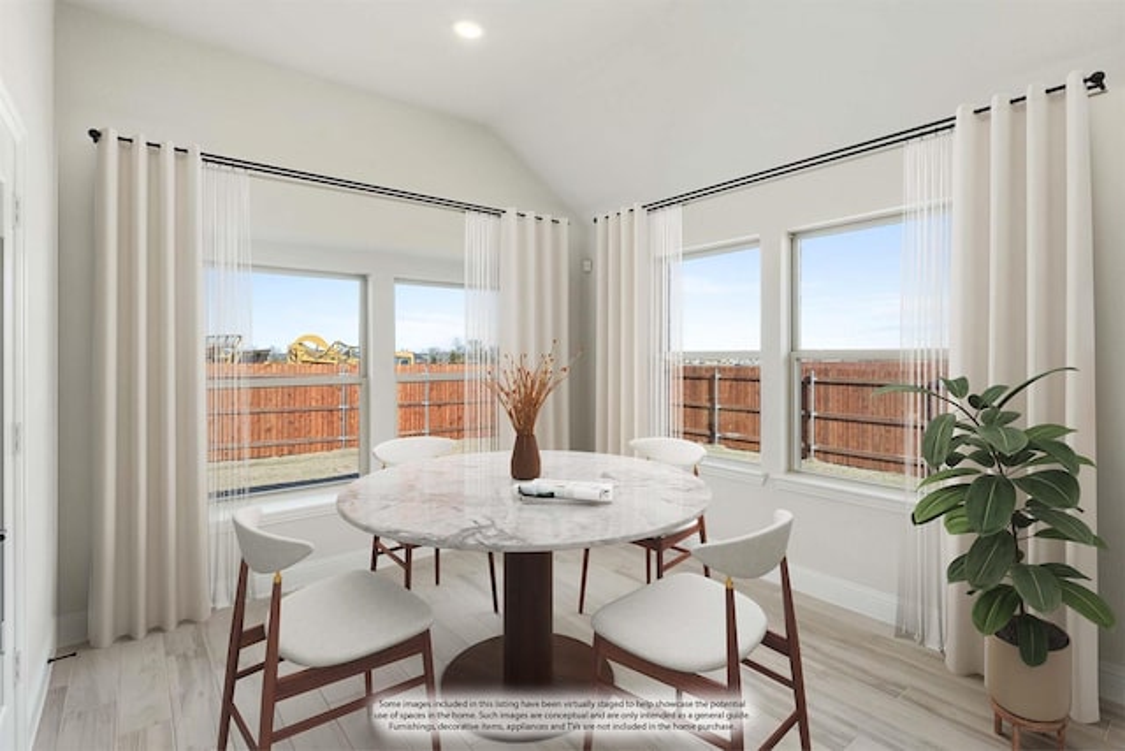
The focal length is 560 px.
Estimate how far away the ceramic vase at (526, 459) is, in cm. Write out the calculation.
Edges: (526, 431), (525, 481)
Physical size ~ 19.2 cm
Size in pixels = sqrt((526 - 525)**2 + (481 - 431)**2) = 50 px
Depth = focal length * physical size / size in pixels = 560 * 19.2 / 50 = 215.0 cm
